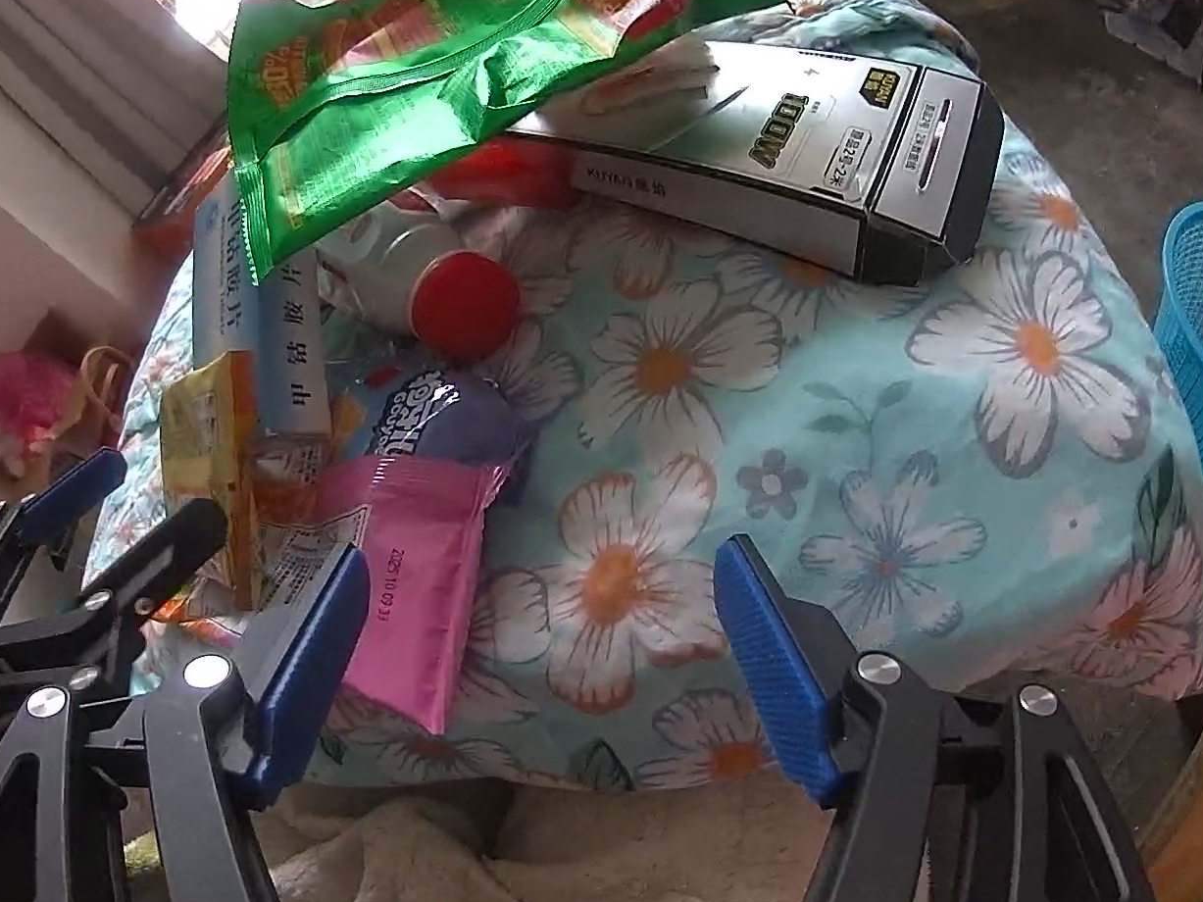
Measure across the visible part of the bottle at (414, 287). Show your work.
Real size ≈ 4.6 cm
Endpoints: (381, 327), (457, 237)
Apparent size = sqrt((457 - 381)^2 + (327 - 237)^2) = 118 px
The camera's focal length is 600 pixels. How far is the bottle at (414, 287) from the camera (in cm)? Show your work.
Distance = focal length * real size / apparent size = 600 * 4.6 / 118 = 23.4 cm
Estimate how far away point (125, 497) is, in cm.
34.9
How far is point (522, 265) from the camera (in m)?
0.248
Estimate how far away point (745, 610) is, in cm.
10.0
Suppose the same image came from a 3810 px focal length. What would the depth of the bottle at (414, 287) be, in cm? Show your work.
Distance = focal length * real size / apparent size = 3810 * 4.6 / 118 = 148.5 cm
